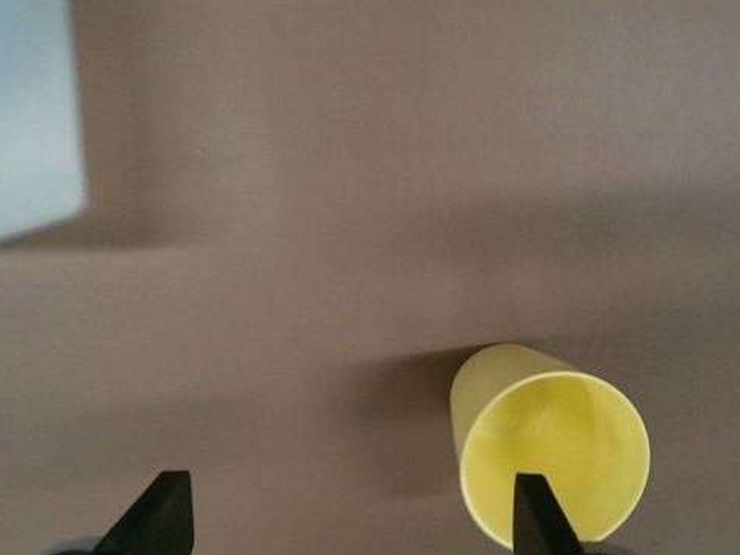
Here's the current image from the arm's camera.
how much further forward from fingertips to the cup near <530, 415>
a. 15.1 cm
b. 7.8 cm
a
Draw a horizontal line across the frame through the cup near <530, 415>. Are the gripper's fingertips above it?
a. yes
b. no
b
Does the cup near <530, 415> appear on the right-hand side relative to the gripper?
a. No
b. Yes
b
